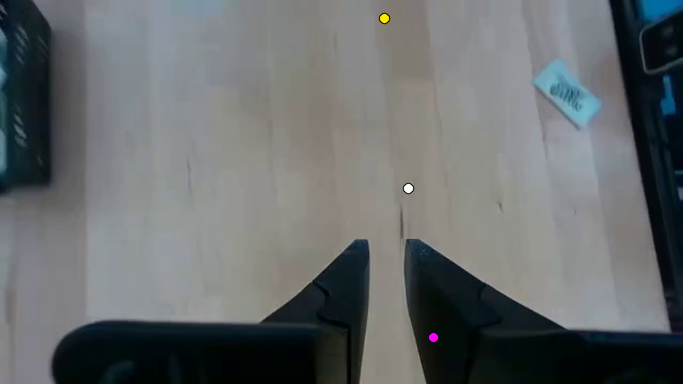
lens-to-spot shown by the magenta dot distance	8 centimeters
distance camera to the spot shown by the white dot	28 centimeters
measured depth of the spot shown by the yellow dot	30 centimeters
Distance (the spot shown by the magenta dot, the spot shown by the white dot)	21 centimeters
